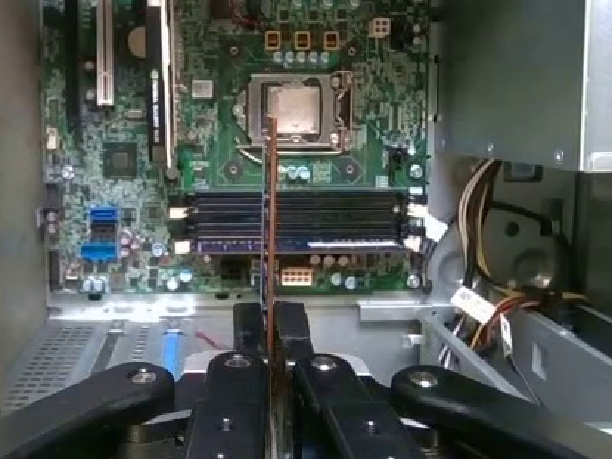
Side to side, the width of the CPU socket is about 4.9 cm.
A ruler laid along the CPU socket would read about 7.3 cm.
